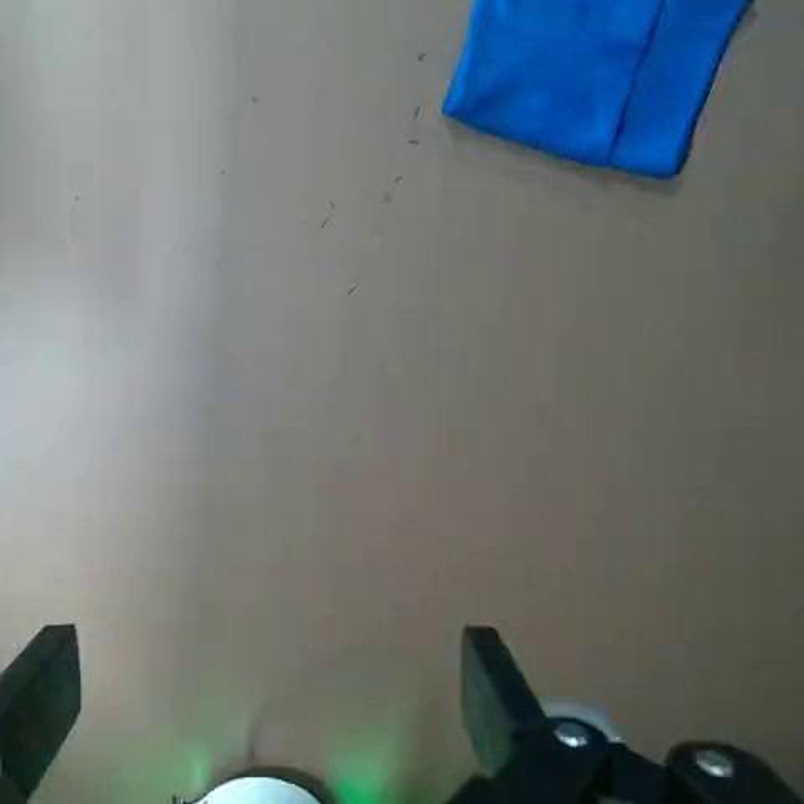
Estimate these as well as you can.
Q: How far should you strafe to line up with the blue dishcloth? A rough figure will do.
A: Right: 8 inches
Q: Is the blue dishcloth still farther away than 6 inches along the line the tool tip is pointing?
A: Yes
